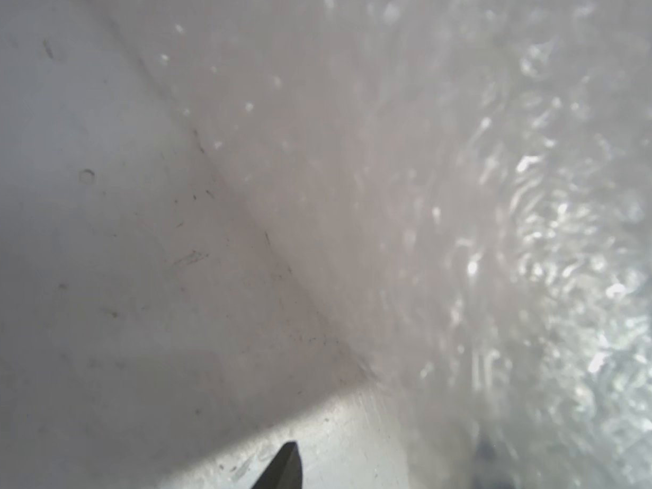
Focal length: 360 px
### How far are the point at x=97, y=384 and the point at x=118, y=255 from each other? I need it in cm. Answer in a sentence.
It comes to 3.5 cm.

### Compute the depth of the point at x=97, y=384 in camera coordinates. I need it in cm. Tell me briefly.
Roughly 10.5 cm.

### What's the z-distance of the point at x=193, y=170 from the camera? I need it in cm. Tell me briefly.
About 10.8 cm.

### Is the point at x=179, y=226 more than 8.4 cm from where the picture was taken?
Yes

### I'd like the distance from the camera to the point at x=92, y=369. I need it in cm. Answer in a sentence.
That's 10.5 cm.

### Depth to the point at x=187, y=212, please. I need it in cm. Tell me briefly.
Around 10.9 cm.

### Looking at this photo, what's the depth of the point at x=118, y=255? I need it in cm. Tell me briefly.
Roughly 10.4 cm.

### In this picture, how far from the camera is the point at x=166, y=89? I need it in cm. Tell me briefly.
10.4 cm from the camera.

